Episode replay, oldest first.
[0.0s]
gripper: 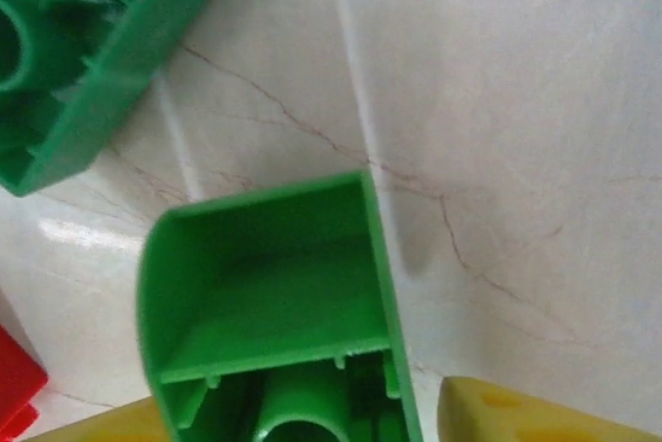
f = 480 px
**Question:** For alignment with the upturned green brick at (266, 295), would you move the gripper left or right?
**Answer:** left

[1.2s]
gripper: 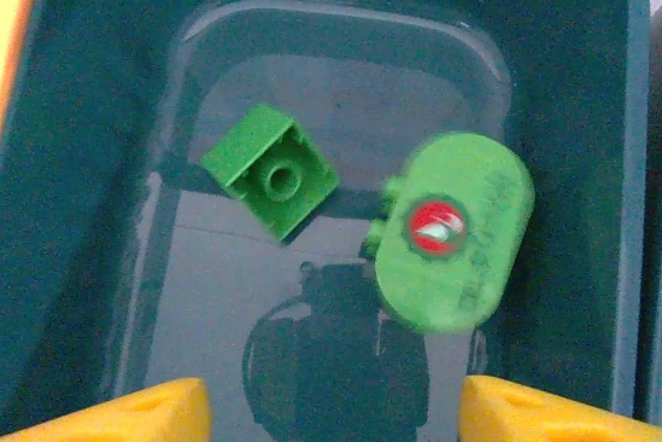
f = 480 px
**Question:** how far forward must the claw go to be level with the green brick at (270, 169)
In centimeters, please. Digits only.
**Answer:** 8.3

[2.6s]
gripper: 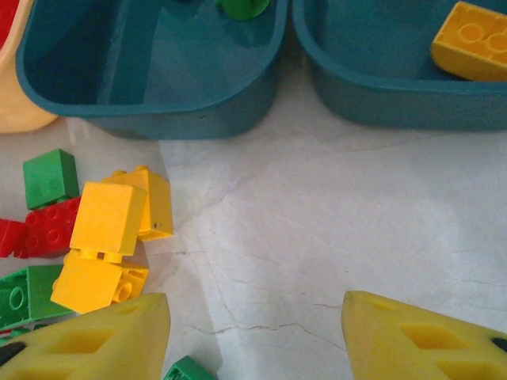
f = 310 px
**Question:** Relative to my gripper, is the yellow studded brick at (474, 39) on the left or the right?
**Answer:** right

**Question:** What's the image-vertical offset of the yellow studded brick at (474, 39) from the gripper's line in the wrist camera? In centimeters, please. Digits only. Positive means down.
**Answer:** -7.3

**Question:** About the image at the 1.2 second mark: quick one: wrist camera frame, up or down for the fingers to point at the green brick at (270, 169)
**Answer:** up

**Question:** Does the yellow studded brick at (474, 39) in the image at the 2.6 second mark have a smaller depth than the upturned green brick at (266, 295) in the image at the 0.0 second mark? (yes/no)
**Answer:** No

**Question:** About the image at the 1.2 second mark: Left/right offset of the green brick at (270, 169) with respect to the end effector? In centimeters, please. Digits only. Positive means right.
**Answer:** -2.0

